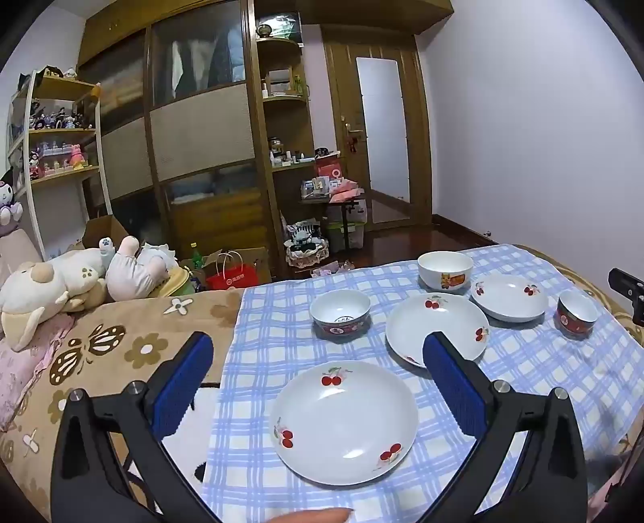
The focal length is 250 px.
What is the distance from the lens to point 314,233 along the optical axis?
5.225 ft

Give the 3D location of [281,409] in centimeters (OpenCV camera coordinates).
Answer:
(-5.0, 19.6, 28.6)

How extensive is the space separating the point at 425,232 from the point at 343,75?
1620mm

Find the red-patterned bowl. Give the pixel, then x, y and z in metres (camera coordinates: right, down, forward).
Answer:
(340, 313), at (0.044, 0.102, 0.488)

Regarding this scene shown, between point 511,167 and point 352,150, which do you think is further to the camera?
point 352,150

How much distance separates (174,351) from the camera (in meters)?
0.430

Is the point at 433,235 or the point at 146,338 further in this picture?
the point at 433,235

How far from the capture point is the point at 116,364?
37.2cm

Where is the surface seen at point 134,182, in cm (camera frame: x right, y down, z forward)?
(-119.8, -52.0, 122.7)

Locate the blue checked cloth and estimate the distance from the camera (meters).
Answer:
(274, 342), 0.427 meters

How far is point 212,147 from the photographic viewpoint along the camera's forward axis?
123.8 cm

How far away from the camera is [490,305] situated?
0.416 metres

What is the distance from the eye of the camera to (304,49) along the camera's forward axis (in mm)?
1500

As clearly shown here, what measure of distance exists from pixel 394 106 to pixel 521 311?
2.107 metres

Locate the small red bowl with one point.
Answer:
(576, 313)

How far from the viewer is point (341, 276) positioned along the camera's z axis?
2.029 feet

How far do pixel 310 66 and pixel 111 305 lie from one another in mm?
2103

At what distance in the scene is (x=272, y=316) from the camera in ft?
1.661

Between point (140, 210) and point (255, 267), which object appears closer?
point (255, 267)

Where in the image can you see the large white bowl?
(445, 270)

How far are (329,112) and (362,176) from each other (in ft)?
2.048
